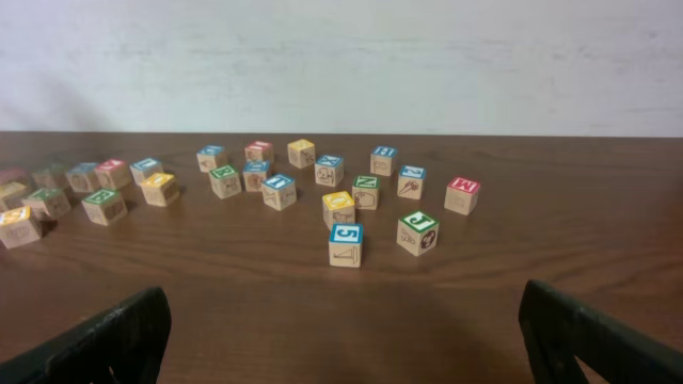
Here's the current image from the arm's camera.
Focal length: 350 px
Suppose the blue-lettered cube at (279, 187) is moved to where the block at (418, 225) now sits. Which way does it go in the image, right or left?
right

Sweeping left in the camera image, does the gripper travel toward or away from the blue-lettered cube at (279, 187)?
toward

